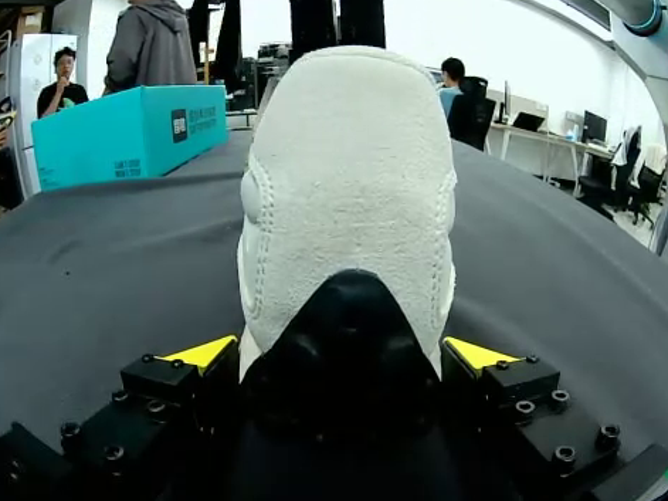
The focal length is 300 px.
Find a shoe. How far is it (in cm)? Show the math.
Position in the image: (349, 179)
Edge pixels: (244, 212), (453, 212)
Size in pixels = 453 − 244 = 209 px
Actual size ≈ 6.1 cm
Depth = focal length × actual size ÷ size in pixels = 300 × 6.1 ÷ 209 = 8.8 cm
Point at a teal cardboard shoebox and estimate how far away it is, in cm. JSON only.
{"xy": [141, 131], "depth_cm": 32.7}
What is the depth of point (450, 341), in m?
0.103
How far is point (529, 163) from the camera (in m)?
3.256
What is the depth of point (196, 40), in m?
1.800
